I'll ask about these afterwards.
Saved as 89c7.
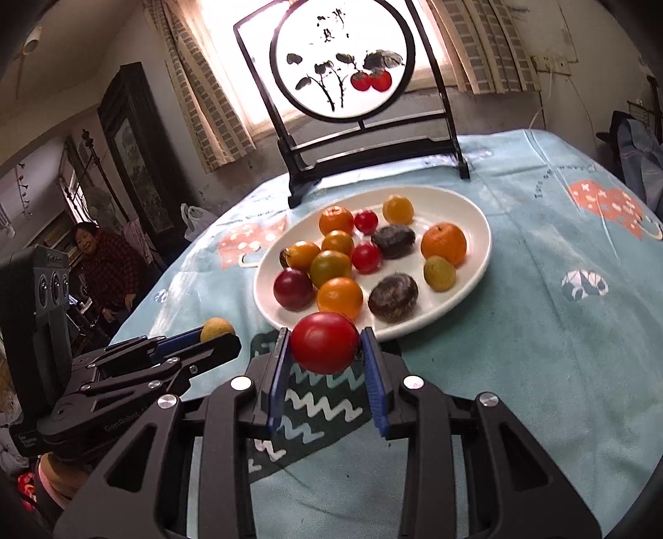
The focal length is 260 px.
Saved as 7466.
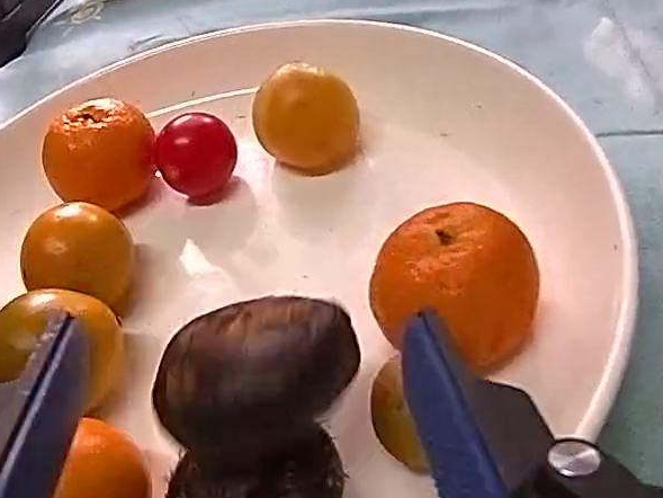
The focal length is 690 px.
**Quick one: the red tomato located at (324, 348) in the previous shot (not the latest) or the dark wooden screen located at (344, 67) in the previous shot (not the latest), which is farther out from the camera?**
the dark wooden screen

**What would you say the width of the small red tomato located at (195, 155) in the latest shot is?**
3.1 cm

